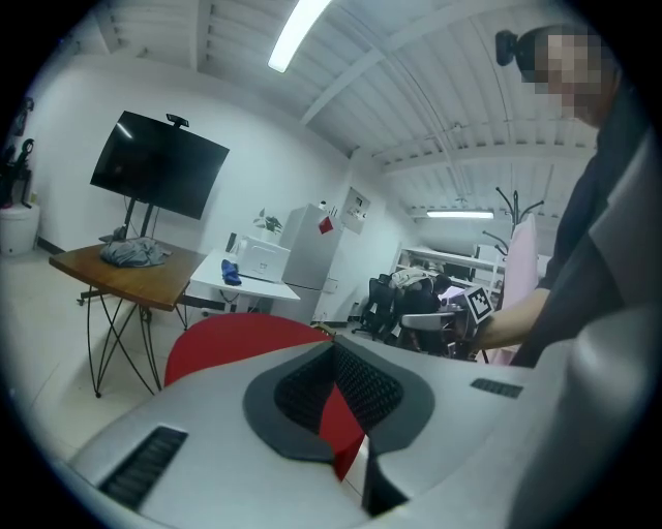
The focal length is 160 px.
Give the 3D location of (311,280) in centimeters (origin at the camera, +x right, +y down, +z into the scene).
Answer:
(-21.1, 20.8, 164.9)

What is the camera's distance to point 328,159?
2.04 meters

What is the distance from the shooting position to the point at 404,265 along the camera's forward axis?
3.21 m

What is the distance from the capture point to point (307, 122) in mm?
1655

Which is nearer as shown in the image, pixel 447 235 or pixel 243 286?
pixel 243 286

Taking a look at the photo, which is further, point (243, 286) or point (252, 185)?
point (252, 185)

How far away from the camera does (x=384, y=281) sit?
232.7 centimetres

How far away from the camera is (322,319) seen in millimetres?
2255

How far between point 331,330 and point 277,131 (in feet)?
8.47

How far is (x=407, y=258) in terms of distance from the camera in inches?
126.07

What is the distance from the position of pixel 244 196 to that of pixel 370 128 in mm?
1847

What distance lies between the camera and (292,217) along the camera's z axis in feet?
5.70

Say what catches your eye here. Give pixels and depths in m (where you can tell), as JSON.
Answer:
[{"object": "coat rack", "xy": [515, 206]}, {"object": "pink garment", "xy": [519, 257]}, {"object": "crumpled grey garment", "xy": [129, 251]}, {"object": "round red table", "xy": [237, 337], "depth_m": 0.405}]

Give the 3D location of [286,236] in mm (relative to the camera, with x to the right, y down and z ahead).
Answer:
(-515, -285, 1709)

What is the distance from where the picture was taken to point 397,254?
330.7 centimetres

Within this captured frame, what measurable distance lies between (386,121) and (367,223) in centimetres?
148.1

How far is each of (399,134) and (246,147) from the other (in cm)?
191.5

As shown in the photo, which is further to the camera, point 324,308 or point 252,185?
point 324,308
